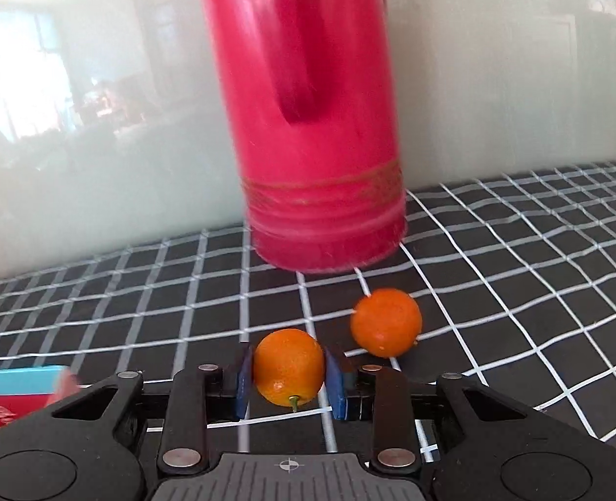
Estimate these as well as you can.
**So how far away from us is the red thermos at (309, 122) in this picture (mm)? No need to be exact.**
around 234 millimeters

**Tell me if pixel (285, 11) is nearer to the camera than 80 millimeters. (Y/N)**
N

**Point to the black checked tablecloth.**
(94, 313)

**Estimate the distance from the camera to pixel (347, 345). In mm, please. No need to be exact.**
around 224 millimeters

